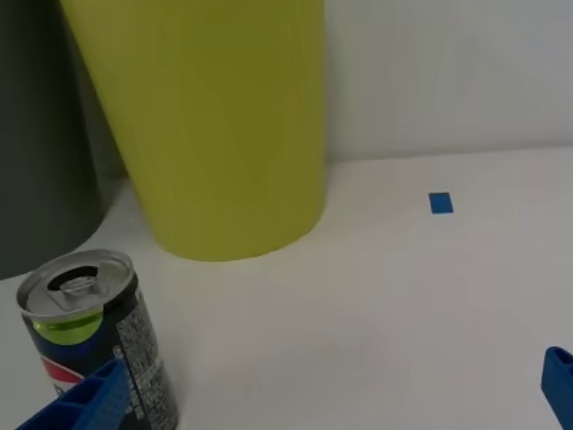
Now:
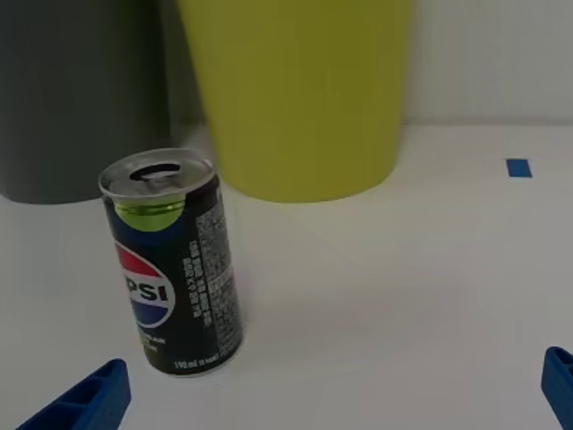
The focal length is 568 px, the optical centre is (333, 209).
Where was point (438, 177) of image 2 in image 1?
[365, 219]
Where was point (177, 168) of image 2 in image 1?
[95, 273]
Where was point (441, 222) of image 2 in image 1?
[368, 269]
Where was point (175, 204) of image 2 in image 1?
[94, 316]
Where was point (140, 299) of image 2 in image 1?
hidden
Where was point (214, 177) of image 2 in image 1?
[133, 279]
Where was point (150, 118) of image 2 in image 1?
[75, 187]
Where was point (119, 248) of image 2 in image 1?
[44, 360]
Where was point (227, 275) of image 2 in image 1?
[155, 367]
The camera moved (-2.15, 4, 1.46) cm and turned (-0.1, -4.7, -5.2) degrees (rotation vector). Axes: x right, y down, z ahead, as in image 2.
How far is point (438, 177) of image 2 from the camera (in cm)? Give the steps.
Match in image 1: (365, 219)
Lens distortion: small
Corrected for the turn = (365, 219) rotated by (0.1, 4.7, 5.2) degrees = (411, 223)
Disparity in y = 223 − 177 = 46 px
Pixels from centre = 223 − 209 = 14 px
Depth = (focal length × move down − pixels from centre × move ahead) / disparity = (568 × 4 − 14 × 1.46) / 46 = (2272 − 20.44) / 46 = 2251.56 / 46 = 48.9 cm
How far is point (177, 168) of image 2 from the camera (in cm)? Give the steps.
Match in image 1: (95, 273)
Lens distortion: small
Corrected for the turn = (95, 273) rotated by (0.1, 4.7, 5.2) degrees = (143, 251)
Disparity in y = 251 − 168 = 83 px
Pixels from centre = 251 − 209 = 42 px
Depth = (focal length × move down − pixels from centre × move ahead) / disparity = (568 × 4 − 42 × 1.46) / 83 = (2272 − 61.32) / 83 = 2210.68 / 83 = 26.6 cm
